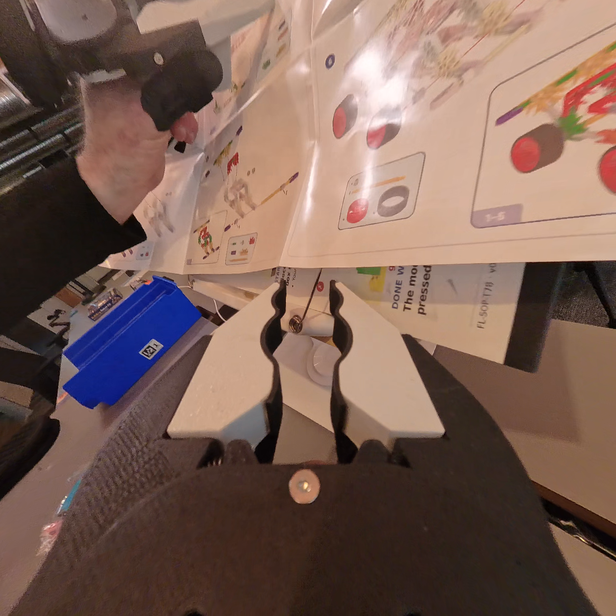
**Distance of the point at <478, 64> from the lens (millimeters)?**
98 millimeters

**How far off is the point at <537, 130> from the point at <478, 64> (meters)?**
0.039 meters

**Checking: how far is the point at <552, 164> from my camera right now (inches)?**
3.2 inches

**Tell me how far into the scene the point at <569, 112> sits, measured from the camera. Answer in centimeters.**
7.8 centimeters

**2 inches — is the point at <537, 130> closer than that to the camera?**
no

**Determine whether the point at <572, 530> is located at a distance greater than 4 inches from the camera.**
yes

